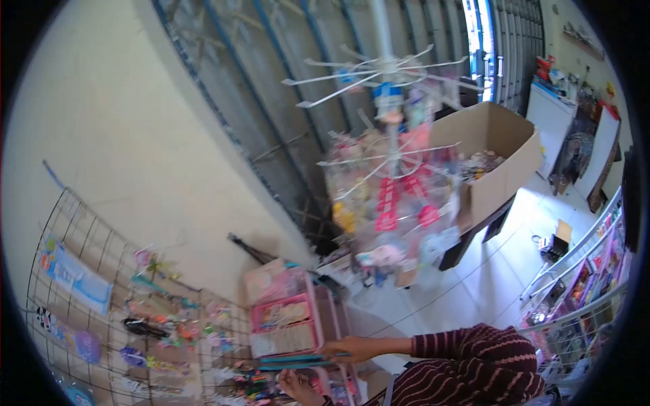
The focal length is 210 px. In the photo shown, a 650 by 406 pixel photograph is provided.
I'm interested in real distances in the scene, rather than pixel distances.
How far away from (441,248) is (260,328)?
0.71 metres

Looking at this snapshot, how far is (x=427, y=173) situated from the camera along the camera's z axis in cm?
47.5

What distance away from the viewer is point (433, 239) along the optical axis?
42.6cm

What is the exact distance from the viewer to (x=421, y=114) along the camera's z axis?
0.33 m

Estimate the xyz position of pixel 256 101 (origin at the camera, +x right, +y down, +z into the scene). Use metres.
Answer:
(-0.228, -0.349, 0.667)

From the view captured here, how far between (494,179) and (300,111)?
2.496ft

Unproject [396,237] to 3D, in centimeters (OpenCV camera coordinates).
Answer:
(17.8, 9.2, 46.1)

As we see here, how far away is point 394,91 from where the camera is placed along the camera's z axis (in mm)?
284

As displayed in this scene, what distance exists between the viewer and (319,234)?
1285mm

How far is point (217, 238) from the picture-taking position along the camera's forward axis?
839 mm

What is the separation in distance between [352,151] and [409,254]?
0.32m

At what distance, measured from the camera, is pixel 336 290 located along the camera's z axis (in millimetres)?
1272

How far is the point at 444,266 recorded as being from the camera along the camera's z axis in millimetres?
1109

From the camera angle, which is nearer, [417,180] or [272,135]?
[417,180]

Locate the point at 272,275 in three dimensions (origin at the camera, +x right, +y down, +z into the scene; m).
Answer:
(-0.189, 0.300, 0.763)

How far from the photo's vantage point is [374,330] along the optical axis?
1030mm

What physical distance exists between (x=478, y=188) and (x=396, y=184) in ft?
0.95

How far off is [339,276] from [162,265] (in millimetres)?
1008

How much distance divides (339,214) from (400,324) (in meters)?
0.95
